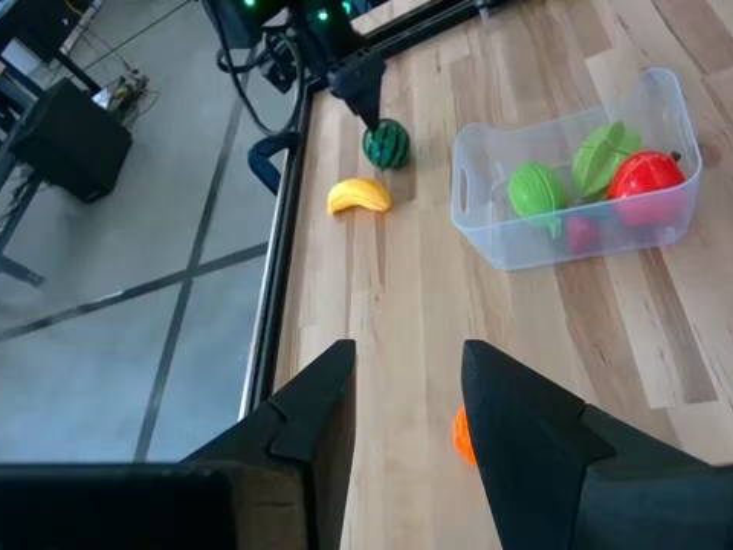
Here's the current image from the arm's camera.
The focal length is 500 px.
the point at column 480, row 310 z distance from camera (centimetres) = 48
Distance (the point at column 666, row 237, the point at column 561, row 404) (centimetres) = 41
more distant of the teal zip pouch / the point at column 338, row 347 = not in this picture
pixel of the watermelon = column 388, row 145
